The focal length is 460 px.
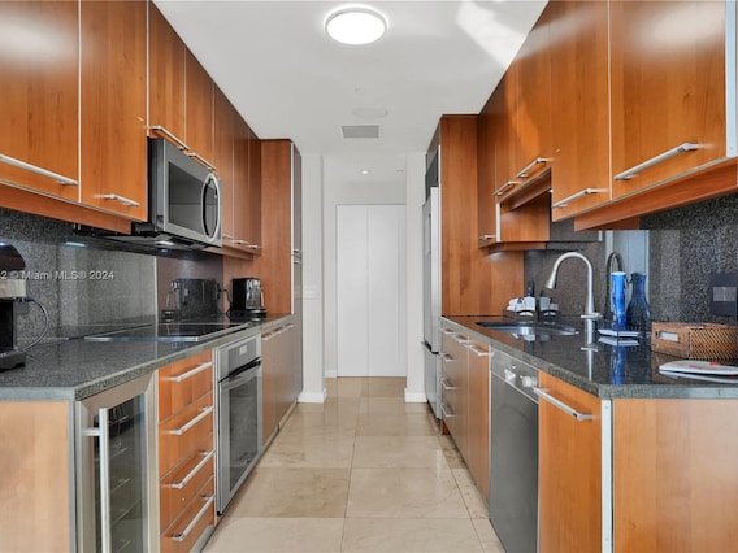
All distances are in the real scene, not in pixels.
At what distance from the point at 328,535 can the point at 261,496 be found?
54 cm

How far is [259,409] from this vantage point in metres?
2.86

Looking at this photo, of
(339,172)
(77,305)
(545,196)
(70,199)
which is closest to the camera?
(70,199)

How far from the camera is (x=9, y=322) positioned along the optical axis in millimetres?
1316

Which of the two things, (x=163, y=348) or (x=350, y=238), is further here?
(x=350, y=238)

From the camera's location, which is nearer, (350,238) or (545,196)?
(545,196)

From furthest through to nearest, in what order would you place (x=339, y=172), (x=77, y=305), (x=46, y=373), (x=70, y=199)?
(x=339, y=172)
(x=77, y=305)
(x=70, y=199)
(x=46, y=373)

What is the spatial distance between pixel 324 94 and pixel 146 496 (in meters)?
2.52

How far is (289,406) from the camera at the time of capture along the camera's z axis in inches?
150

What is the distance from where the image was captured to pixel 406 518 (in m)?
2.20

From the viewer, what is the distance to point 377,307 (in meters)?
5.76

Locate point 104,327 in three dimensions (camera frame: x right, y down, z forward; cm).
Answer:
(-127, 25, 217)

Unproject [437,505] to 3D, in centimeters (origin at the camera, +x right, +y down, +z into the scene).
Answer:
(35, 117, 232)

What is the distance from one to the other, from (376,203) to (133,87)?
3.98 meters

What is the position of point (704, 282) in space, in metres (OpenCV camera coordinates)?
(1.17, 0.02, 1.60)

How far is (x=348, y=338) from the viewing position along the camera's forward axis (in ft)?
18.9

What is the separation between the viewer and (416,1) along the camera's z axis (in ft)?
6.72

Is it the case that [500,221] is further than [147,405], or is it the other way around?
[500,221]

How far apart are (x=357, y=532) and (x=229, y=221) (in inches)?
84.2

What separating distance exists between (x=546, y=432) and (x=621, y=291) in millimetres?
836

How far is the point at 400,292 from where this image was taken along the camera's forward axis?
5747mm

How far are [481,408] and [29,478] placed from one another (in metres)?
1.81

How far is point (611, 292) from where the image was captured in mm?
2069
